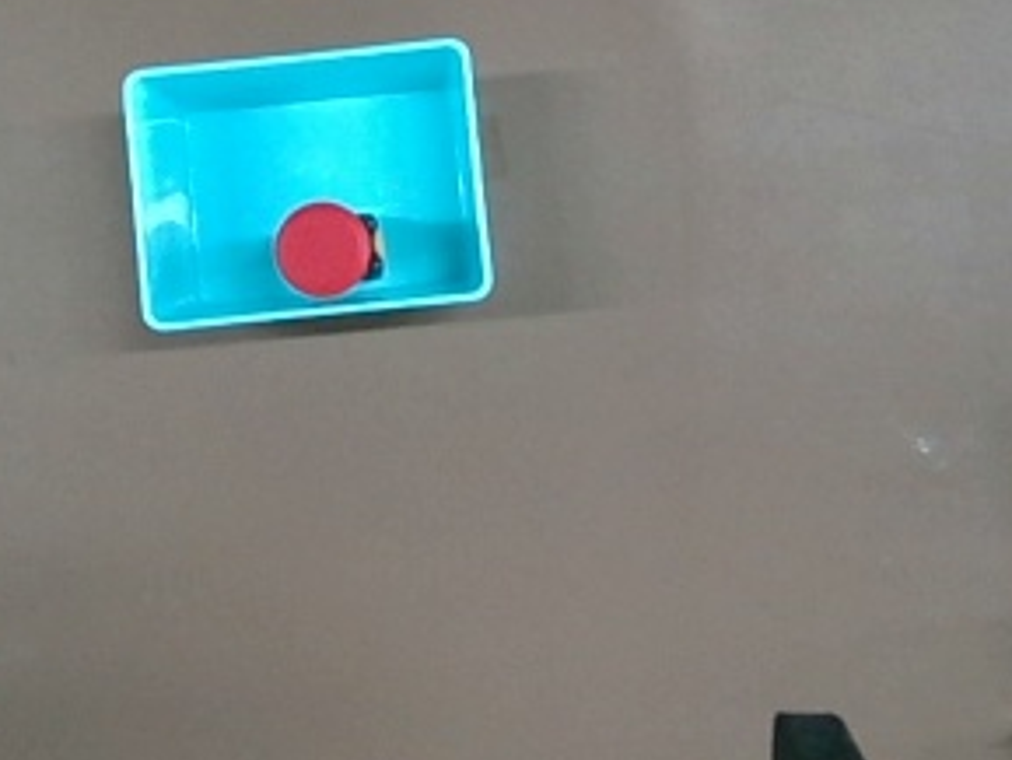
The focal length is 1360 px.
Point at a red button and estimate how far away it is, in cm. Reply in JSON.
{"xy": [327, 243], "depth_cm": 54.4}
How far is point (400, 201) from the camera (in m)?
0.627
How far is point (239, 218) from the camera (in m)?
0.626
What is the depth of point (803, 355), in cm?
62.1
